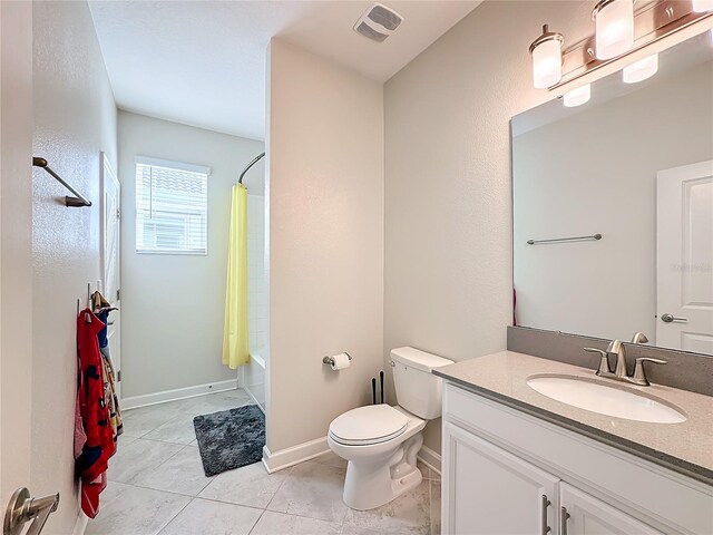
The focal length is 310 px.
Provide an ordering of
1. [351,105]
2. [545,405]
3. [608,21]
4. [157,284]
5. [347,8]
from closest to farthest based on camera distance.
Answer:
[545,405]
[608,21]
[347,8]
[351,105]
[157,284]

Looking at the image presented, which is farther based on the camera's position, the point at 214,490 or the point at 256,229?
the point at 256,229

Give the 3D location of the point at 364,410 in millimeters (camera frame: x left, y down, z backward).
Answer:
(-49, 834, -1829)

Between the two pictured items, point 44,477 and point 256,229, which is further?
point 256,229

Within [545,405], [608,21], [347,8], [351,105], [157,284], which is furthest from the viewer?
[157,284]

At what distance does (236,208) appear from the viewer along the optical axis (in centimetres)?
298

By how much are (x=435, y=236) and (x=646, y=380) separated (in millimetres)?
1143

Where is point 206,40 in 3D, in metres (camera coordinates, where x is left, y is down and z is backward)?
(0.91, -1.37, -1.90)

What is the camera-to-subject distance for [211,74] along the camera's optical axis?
7.31 feet

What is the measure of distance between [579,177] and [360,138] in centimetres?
144

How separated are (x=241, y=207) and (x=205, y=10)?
1565 millimetres

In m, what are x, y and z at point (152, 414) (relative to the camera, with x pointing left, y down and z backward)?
(1.73, 1.24, -2.65)

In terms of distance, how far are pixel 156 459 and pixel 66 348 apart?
121 cm

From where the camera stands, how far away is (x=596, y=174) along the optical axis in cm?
125

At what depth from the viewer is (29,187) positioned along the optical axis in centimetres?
55

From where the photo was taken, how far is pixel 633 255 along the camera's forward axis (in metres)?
1.14

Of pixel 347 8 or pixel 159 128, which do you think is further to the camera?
pixel 159 128

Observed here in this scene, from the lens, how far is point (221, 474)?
186cm

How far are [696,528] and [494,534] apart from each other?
22.8 inches

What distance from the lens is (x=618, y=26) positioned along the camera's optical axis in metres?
1.09

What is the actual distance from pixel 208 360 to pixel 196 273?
871 millimetres

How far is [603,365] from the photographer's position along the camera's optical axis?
1140 mm

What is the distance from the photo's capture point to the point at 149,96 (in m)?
2.51
